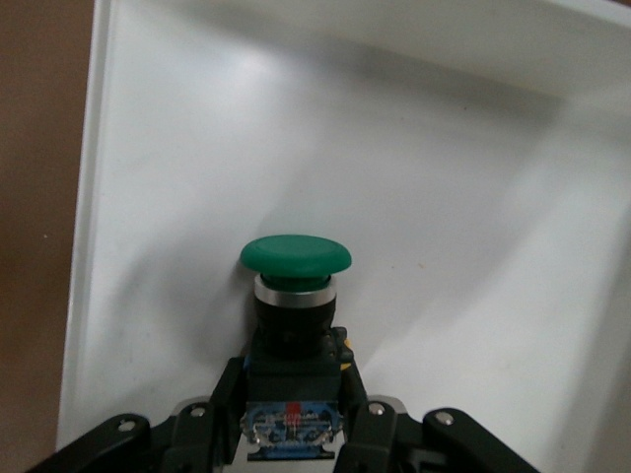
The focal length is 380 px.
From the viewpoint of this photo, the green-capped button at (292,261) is 0.124 metres away.
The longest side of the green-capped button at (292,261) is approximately 0.037 metres.
